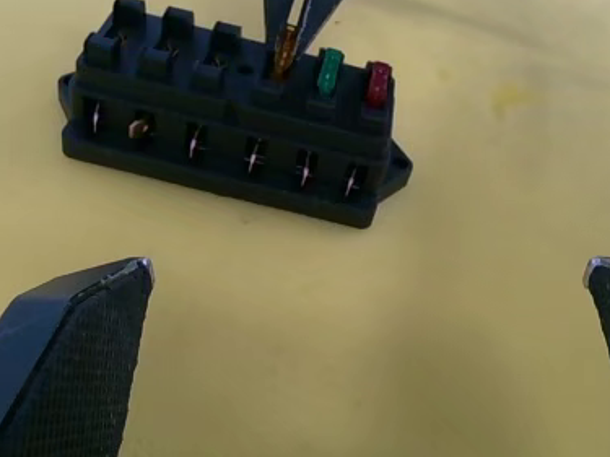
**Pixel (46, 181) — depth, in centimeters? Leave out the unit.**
19.4

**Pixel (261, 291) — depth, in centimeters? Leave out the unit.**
17.5

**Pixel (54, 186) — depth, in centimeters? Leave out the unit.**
19.3

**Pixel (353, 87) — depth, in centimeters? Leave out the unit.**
19.1

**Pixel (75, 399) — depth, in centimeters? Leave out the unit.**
7.3

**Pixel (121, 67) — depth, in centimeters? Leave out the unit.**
18.1

